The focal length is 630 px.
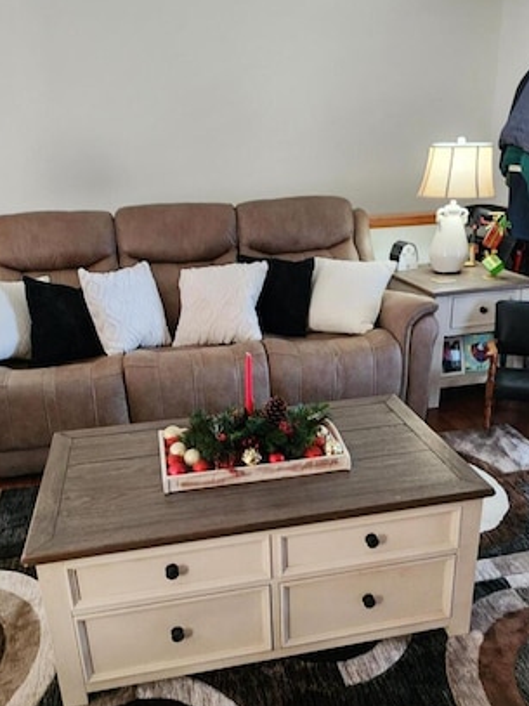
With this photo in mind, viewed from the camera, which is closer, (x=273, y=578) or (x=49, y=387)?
(x=273, y=578)

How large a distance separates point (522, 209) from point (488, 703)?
2.76 meters

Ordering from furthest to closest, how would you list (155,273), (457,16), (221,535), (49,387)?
(457,16)
(155,273)
(49,387)
(221,535)

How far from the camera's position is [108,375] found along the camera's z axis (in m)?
2.58

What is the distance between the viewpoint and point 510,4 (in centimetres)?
412

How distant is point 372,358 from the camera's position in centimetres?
279

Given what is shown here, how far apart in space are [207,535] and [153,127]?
3132 mm

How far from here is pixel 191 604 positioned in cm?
150

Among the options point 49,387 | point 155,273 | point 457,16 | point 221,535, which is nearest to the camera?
point 221,535

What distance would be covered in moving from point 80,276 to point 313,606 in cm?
191

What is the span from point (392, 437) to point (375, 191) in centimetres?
283

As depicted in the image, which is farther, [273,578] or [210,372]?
[210,372]

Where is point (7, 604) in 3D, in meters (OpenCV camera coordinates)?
(-0.78, 0.77, 1.87)

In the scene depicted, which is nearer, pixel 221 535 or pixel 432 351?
pixel 221 535

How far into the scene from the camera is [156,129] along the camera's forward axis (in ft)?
12.9

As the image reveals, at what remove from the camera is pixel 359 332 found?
2900 millimetres

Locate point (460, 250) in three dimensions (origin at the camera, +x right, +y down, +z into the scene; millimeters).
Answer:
(1033, -529, 3362)

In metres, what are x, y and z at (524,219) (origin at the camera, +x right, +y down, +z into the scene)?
(1.44, -0.73, 3.53)

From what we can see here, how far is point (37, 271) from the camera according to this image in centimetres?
300

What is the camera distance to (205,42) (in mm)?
3879

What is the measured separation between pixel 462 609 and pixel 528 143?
2.48m

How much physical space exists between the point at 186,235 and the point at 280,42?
164cm

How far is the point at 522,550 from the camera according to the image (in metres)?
2.04
